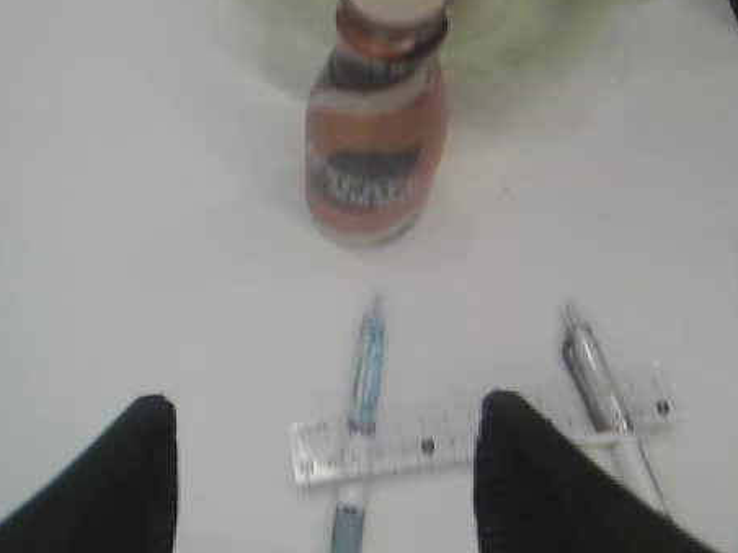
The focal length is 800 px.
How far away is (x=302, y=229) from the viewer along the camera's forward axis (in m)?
0.379

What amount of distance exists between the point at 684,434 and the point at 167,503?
296 mm

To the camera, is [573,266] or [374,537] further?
[573,266]

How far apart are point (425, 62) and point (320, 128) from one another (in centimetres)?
5.4

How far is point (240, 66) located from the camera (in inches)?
16.22

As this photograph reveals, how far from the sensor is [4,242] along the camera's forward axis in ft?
1.194

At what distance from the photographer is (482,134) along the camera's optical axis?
40.7 cm

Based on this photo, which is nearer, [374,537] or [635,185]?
[374,537]

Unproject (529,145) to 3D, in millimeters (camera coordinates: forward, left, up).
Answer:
(406, -80, 65)

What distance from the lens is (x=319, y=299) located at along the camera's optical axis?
14.41 inches

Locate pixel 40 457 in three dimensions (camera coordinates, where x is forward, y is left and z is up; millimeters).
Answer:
(330, 137, -75)

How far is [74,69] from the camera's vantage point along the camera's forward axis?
1.324ft

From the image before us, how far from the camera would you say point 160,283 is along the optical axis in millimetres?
363

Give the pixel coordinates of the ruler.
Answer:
[467, 437]

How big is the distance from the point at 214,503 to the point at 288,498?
0.098ft

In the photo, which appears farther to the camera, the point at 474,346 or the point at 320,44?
the point at 320,44

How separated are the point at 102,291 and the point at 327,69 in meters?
0.153

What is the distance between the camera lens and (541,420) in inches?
4.32

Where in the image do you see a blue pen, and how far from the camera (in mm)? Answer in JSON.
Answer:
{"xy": [351, 503], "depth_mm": 325}
